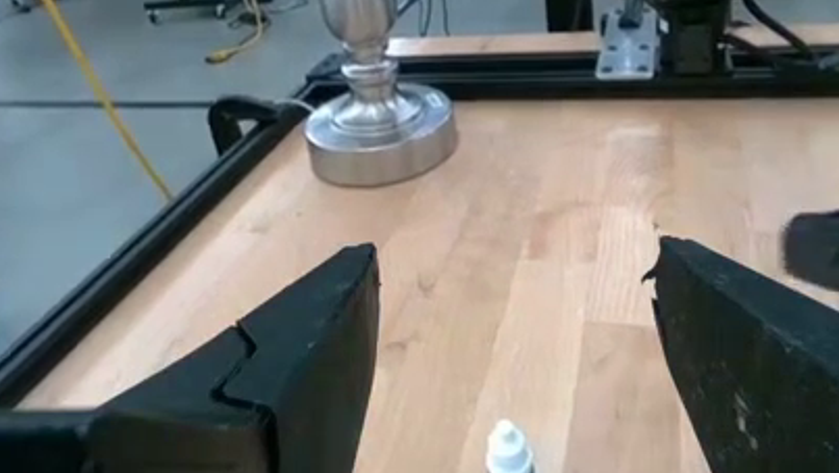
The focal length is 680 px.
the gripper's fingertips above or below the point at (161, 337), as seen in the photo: Above.
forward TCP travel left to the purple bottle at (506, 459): 108 millimeters.
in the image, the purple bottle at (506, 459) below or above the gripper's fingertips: Below.
